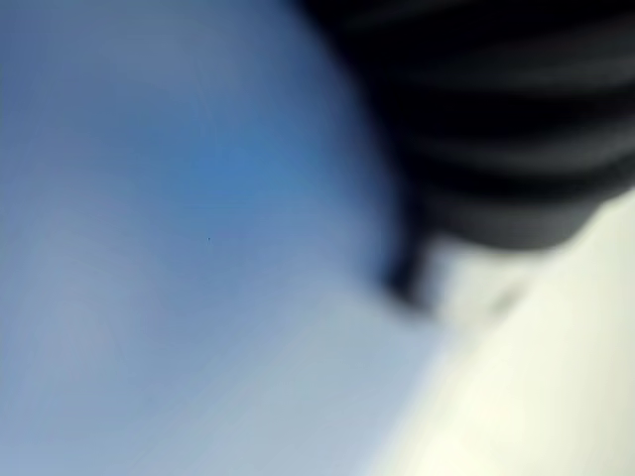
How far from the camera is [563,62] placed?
10.4 centimetres

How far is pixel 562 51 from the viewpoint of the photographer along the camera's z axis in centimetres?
10.1

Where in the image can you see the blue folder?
[149,248]

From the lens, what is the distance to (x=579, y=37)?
0.313 ft

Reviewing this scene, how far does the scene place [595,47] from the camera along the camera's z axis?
0.315 feet
